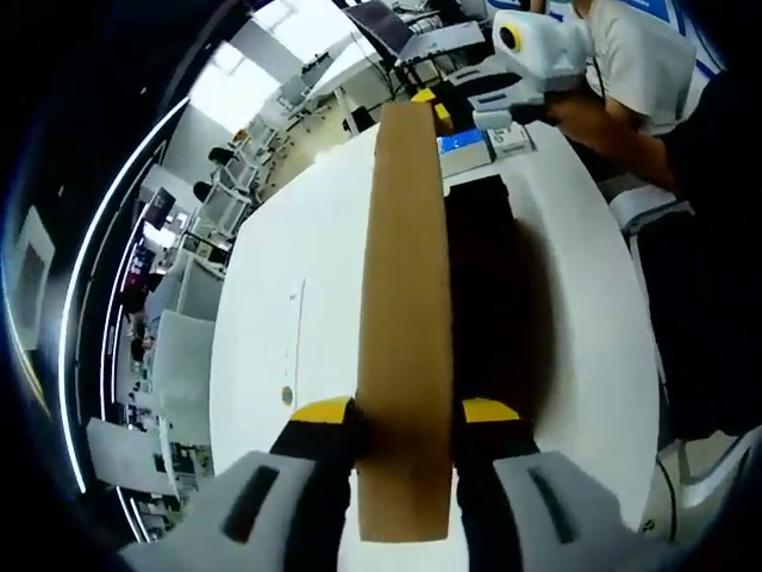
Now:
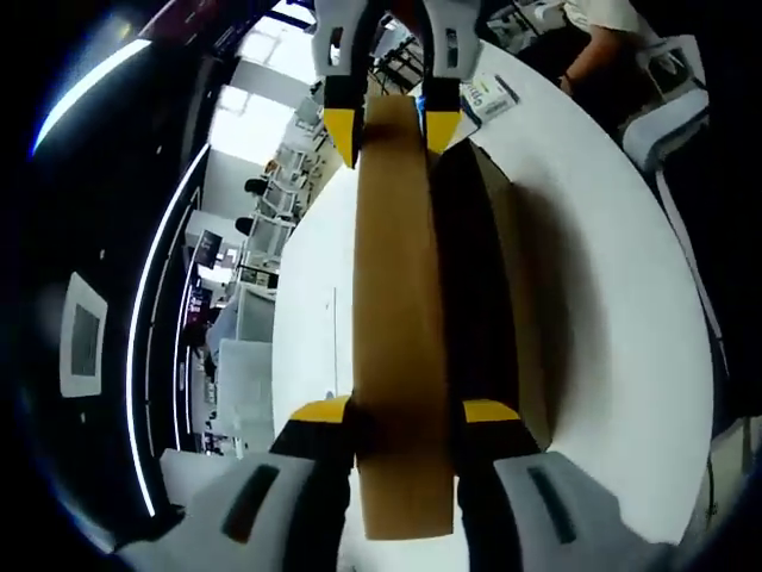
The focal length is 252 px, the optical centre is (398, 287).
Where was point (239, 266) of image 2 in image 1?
[186, 232]
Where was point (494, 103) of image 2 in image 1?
[514, 144]
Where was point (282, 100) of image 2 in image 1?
[272, 72]
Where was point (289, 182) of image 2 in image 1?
[254, 156]
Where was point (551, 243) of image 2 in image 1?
[543, 282]
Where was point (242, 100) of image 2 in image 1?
[235, 61]
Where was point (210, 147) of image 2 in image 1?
[188, 101]
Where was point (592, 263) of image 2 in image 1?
[575, 305]
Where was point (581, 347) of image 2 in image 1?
[558, 369]
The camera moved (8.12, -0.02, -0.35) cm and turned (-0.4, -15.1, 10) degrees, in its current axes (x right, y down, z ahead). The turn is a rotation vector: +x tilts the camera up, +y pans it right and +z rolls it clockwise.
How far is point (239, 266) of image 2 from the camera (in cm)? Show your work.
In image 1: (186, 232)
Lens distortion: too large to triangulate
Depth by eye ≈ 315.7 cm
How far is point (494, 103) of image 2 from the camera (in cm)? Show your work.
In image 1: (514, 144)
Lens distortion: too large to triangulate
Depth by eye ≈ 26.7 cm
